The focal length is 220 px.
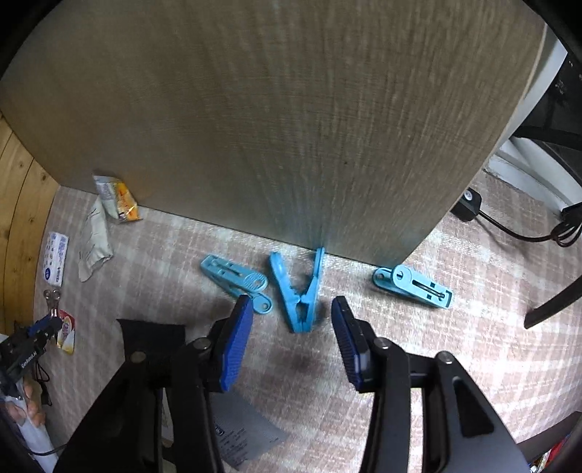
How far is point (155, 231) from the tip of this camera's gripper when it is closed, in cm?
11.6

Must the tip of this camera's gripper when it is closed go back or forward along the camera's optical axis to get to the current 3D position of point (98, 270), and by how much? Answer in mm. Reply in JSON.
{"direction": "forward", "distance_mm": 27}

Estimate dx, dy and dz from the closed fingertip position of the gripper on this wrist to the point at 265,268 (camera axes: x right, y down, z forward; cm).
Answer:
(-1.5, -2.2, 0.1)

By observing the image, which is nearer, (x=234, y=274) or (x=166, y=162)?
(x=166, y=162)

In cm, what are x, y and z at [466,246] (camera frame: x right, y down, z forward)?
(11.4, 0.2, 11.2)

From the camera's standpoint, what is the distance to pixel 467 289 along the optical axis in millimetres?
106

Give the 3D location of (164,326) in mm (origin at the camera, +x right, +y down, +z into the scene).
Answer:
(-84, 55, 125)

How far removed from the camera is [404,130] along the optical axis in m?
0.047

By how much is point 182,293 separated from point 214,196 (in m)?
0.072

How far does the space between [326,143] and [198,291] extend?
4.64 inches

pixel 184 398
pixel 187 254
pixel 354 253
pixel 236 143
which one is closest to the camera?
pixel 184 398

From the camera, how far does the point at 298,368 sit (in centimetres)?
11.4

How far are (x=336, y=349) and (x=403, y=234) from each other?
7.2cm

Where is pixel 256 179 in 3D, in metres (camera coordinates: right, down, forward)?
(-0.013, -0.025, 0.086)

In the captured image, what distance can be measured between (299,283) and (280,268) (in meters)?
0.016

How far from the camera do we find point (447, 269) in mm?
112

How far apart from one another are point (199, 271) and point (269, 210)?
68 millimetres

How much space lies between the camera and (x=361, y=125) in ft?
0.167

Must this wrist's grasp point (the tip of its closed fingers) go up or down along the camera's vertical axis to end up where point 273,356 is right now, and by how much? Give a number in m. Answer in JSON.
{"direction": "down", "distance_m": 0.029}

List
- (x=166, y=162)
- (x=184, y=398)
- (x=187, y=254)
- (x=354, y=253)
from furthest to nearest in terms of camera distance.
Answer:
(x=187, y=254) → (x=354, y=253) → (x=166, y=162) → (x=184, y=398)

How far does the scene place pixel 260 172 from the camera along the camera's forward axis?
8.2 centimetres

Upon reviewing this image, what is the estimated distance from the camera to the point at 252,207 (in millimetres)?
107

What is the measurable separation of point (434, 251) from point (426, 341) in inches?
2.15

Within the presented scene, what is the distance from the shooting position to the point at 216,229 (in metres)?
0.141

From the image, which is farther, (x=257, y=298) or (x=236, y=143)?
(x=257, y=298)

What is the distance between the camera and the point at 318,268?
4.63 inches
